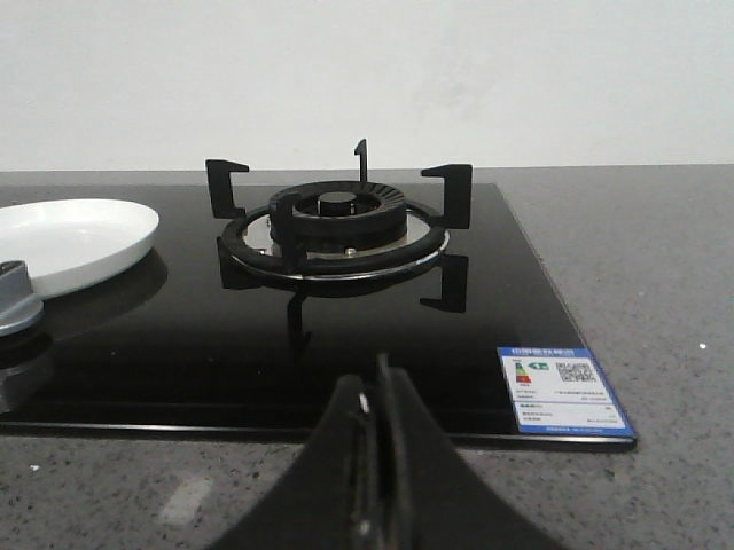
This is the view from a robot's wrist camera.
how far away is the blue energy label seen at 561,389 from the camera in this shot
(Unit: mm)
About 260mm.
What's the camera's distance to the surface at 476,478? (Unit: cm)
About 7.6cm.
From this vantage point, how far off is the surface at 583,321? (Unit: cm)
About 33.4cm.
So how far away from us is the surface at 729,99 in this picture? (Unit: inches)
About 26.1in.
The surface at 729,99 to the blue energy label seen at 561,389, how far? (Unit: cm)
About 58.1cm.
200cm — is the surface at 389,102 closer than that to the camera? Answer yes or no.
Yes.
